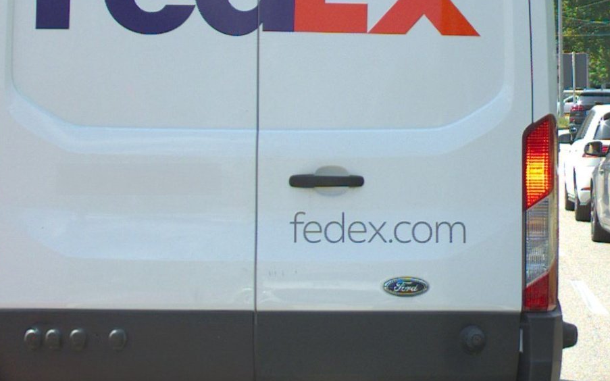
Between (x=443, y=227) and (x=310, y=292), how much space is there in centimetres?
46

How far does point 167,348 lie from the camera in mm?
7339

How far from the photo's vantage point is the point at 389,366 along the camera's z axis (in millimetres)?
7243

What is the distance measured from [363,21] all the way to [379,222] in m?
0.63

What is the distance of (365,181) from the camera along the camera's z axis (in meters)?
7.30

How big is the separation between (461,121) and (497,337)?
2.25ft

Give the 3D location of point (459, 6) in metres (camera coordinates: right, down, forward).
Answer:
(0.49, -0.58, 7.31)

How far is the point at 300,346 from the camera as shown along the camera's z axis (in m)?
7.23

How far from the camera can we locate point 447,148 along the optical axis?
7.30 m

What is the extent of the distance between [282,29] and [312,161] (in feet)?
1.40

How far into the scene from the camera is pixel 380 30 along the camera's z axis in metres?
7.30

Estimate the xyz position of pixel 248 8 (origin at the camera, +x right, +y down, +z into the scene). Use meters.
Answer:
(-0.18, -0.57, 7.33)

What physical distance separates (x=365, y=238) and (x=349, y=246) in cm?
6

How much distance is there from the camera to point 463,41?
24.0ft

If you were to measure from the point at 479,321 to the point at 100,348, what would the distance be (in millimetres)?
1201

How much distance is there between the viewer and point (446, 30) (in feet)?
23.9

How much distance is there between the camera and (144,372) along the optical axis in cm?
735

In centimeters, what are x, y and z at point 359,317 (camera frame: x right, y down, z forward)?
(17, 39, 726)
